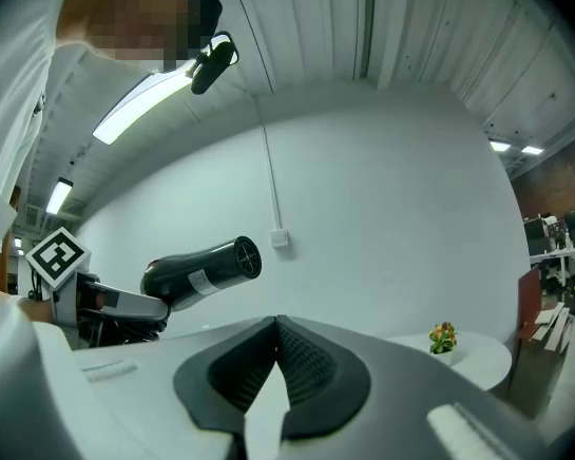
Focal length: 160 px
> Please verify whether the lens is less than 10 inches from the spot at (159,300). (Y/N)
Y
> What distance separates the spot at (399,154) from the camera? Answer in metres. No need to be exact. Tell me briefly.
The spot at (399,154) is at a depth of 0.83 metres.
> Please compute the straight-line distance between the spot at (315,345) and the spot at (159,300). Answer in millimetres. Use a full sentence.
In the real scene, the spot at (315,345) and the spot at (159,300) are separated by 200 millimetres, point to point.
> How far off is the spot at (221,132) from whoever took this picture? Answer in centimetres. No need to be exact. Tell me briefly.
The depth of the spot at (221,132) is 110 centimetres.
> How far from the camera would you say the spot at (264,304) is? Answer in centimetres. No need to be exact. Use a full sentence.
The distance between the lens and the spot at (264,304) is 78 centimetres.
